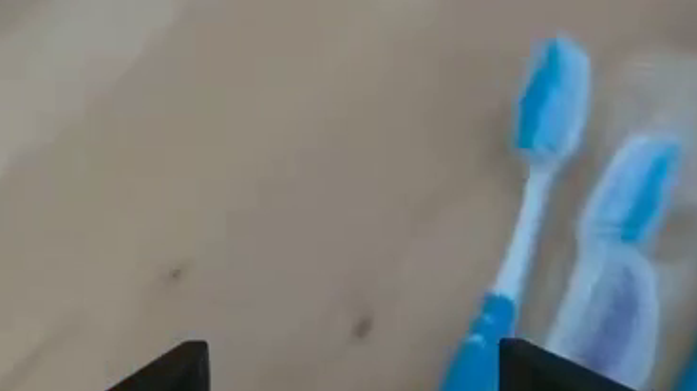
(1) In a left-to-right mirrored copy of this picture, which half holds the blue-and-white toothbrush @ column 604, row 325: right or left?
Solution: Left.
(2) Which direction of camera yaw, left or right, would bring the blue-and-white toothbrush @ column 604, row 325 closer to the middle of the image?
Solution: Right.
